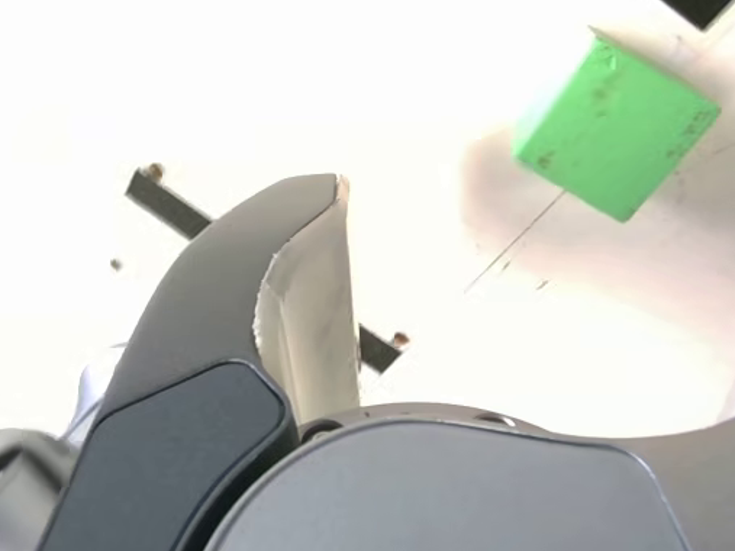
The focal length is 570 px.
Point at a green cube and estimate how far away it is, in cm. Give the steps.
Pixel: (616, 129)
Endpoints: (569, 194), (649, 59)
Size in the image = √((649 - 569)² + (194 - 59)²) = 157 px
Actual size ≈ 4.2 cm
Depth = focal length · actual size / size in the image = 570 · 4.2 / 157 = 15.2 cm
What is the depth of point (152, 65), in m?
0.235
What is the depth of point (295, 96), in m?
0.223
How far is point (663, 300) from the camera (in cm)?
21.7
